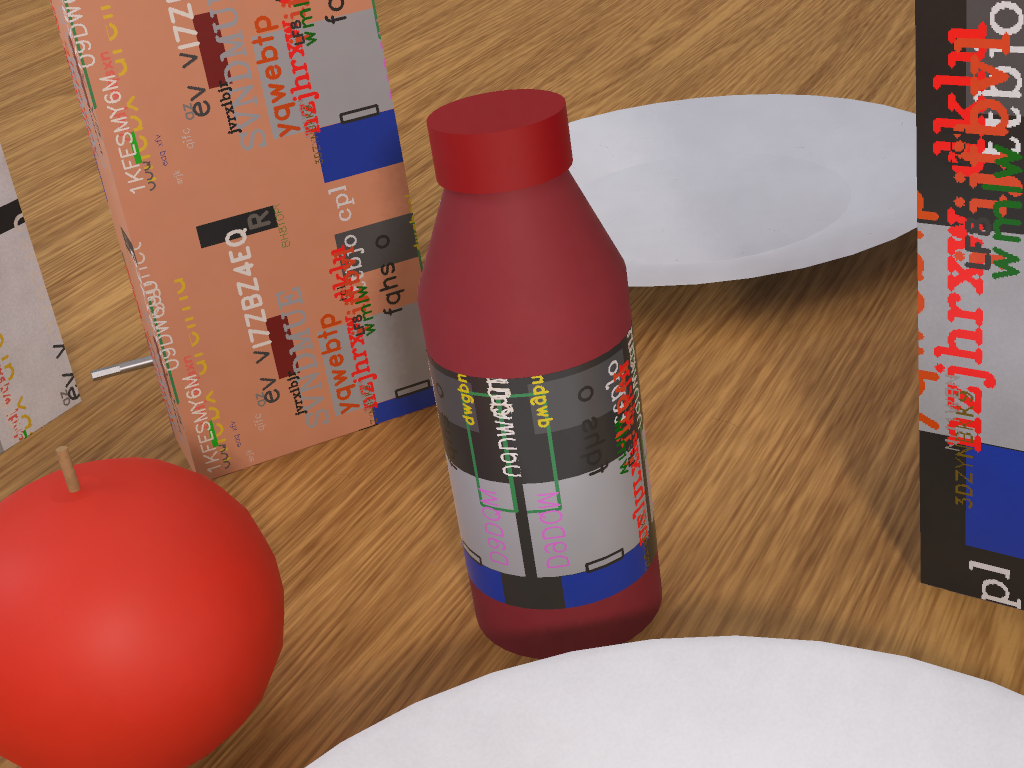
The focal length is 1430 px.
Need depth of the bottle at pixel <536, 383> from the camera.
30.9 cm.
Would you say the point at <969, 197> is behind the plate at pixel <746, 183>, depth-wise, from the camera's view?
No.
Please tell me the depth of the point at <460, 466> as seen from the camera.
33.0 cm.
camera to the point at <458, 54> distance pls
86.7 cm.
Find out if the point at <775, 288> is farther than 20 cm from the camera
Yes.
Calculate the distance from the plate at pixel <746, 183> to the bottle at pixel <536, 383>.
31.3 cm.
